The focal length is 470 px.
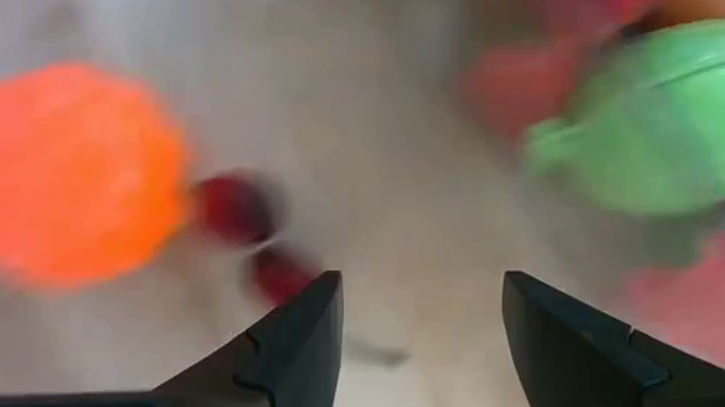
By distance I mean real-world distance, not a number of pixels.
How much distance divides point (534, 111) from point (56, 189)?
133mm

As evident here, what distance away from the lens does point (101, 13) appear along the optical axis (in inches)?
5.47

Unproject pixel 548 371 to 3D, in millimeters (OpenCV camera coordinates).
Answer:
(34, 31, 83)

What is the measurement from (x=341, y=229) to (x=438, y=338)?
0.046 metres

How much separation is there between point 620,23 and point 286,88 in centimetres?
9.6

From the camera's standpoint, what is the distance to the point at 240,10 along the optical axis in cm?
14.3

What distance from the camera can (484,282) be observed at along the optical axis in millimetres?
148

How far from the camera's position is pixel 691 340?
151 mm

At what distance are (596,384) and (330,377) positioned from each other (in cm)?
4.6

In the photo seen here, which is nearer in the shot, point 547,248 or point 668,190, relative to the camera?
point 668,190

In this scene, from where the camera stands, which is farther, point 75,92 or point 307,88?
point 307,88

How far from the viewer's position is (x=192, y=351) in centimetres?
13.9

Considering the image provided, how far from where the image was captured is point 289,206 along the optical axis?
143 mm

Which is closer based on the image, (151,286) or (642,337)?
(642,337)

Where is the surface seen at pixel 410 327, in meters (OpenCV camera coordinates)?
(0.015, 0.039, 0.146)

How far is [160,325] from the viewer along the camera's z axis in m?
0.139

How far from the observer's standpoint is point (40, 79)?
0.110 m
